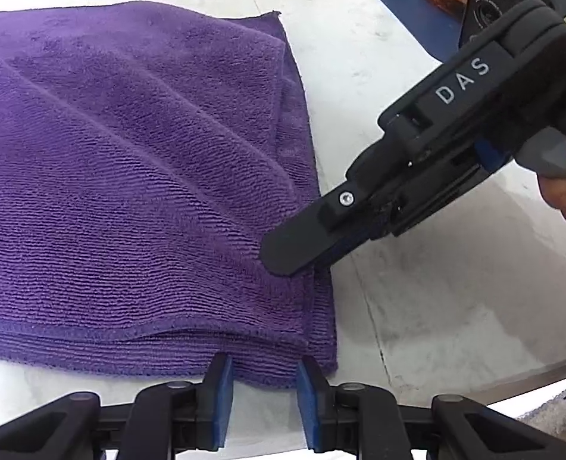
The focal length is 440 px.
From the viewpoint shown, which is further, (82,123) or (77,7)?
(77,7)

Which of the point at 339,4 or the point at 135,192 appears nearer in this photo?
the point at 135,192

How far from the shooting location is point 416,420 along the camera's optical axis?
0.293 ft

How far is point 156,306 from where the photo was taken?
155 millimetres

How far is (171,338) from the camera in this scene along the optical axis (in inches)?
5.96

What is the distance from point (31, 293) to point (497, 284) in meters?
0.208

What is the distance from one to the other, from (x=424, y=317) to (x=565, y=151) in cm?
9.1

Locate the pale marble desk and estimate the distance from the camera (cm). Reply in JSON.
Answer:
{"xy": [422, 307], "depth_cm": 18.4}

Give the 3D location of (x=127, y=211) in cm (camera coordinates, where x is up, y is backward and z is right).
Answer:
(0.8, -17.8, -6.5)

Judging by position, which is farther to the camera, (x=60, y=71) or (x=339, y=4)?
(x=339, y=4)

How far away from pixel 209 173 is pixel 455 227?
0.415 feet

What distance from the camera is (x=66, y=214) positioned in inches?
6.84

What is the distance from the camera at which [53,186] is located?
0.183m

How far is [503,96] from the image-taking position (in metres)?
0.121

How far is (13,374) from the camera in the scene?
0.131 metres

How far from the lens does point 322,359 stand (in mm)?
156

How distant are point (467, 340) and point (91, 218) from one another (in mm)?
168

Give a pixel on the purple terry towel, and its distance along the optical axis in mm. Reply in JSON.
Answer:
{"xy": [65, 187], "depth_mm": 182}

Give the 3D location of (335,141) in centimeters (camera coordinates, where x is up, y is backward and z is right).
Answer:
(5.0, -24.5, 3.0)
